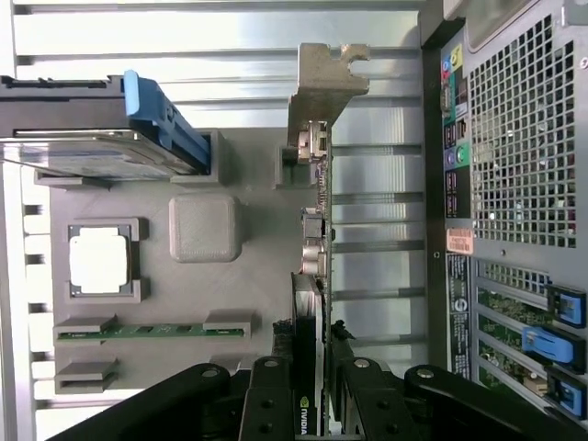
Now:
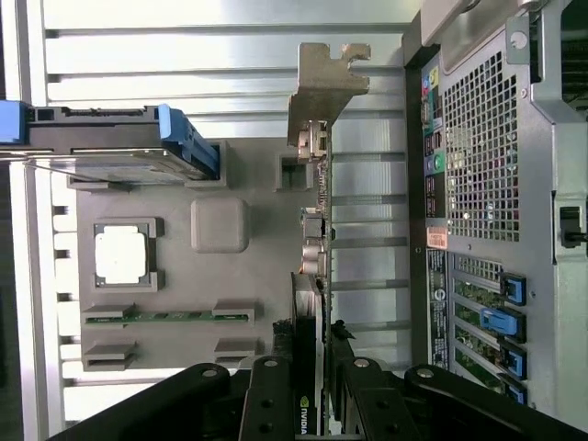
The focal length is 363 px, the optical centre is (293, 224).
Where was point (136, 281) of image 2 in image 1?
[116, 290]
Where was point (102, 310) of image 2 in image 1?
[77, 323]
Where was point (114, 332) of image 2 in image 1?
[91, 348]
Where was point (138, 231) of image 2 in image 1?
[118, 234]
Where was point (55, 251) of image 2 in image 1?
[26, 256]
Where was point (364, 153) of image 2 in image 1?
[374, 146]
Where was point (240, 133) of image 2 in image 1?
[235, 123]
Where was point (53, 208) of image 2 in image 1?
[24, 207]
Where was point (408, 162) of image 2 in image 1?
[425, 155]
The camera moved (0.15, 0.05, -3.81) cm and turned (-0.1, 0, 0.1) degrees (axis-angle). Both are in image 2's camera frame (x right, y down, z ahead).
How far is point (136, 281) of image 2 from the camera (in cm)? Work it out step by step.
Same point in image 1: (116, 290)
Lens distortion: small
Corrected for the turn = (116, 290) rotated by (0.1, 0, -0.1) degrees = (116, 290)
Shift in x = 116 - 136 = -20 px
Pixels from centre = 116 - 293 = -177 px
Depth = (focal length × move right - pixels from centre × move ahead) / shift = (363 × 0.15 - (-177) × (-3.81)) / (-20) = (54.45 - 674.37) / (-20) = -619.92 / (-20) = 31.0 cm
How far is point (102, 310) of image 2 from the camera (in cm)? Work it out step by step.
Same point in image 1: (77, 323)
Lens distortion: small
Corrected for the turn = (77, 323) rotated by (0.1, 0, -0.1) degrees = (77, 323)
Shift in x = 77 - 102 = -25 px
Pixels from centre = 77 - 293 = -216 px
Depth = (focal length × move right - pixels from centre × move ahead) / shift = (363 × 0.15 - (-216) × (-3.81)) / (-25) = (54.45 - 822.96) / (-25) = -768.51 / (-25) = 30.7 cm
